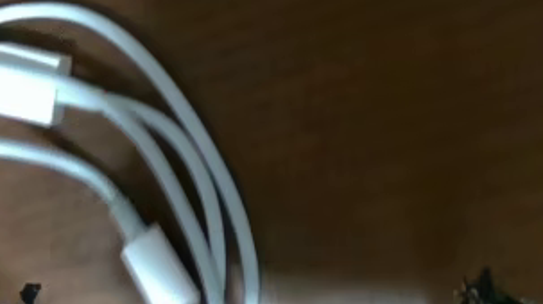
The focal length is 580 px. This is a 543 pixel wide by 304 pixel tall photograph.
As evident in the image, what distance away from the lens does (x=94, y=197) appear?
0.117 meters

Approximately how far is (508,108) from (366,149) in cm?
2.6

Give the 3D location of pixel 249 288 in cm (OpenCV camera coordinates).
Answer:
(-0.4, 2.7, 11.4)

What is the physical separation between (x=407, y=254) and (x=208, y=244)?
38 millimetres

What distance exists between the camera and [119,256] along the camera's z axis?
0.117 metres

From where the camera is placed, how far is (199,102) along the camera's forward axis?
0.365 feet

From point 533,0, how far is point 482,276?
0.163 feet

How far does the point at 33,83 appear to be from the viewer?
11.3 centimetres

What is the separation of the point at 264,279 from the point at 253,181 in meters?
0.020

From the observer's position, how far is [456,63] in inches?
4.10

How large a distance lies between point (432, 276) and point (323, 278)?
0.020 metres

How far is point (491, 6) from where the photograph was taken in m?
0.102

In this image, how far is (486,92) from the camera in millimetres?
104

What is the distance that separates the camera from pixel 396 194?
0.109 m

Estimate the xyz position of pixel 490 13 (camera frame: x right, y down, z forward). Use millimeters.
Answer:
(38, -24, 102)

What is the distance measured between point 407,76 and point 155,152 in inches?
1.94

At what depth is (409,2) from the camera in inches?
4.09

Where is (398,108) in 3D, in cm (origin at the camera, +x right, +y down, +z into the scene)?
(2.3, -0.8, 10.6)
